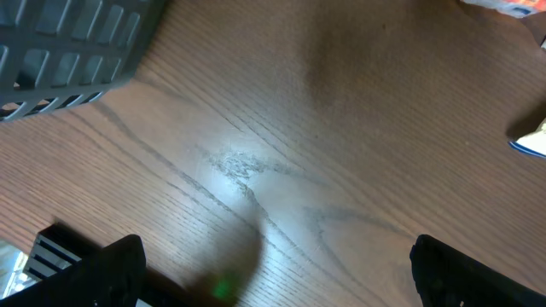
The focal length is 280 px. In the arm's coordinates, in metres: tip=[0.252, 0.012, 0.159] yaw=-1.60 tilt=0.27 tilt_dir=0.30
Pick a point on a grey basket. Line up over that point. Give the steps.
Grey basket: pixel (74, 42)
Spot straight below the gripper: (290, 154)
Gap right in the picture ≈ -0.122 m
Gap up in the picture ≈ 0.083 m
Picture right, in the arm's axes = (cos(yaw), sin(yaw)) = (cos(-1.60), sin(-1.60)) = (-0.029, -1.000)
Picture up, in the arm's axes = (-sin(yaw), cos(yaw)) = (1.000, -0.029)
Move = gap right * picture right + gap up * picture up = -0.122 * (-0.029, -1.000) + 0.083 * (1.000, -0.029) = (0.087, 0.120) m
New position = tip + move = (0.252, 0.012) + (0.087, 0.120) = (0.339, 0.132) m
Length of the move = sqrt(0.087^2 + 0.120^2) = 0.148 m
Lined up before the move (within 0.02 m)? 0.148 >= 0.02, so no
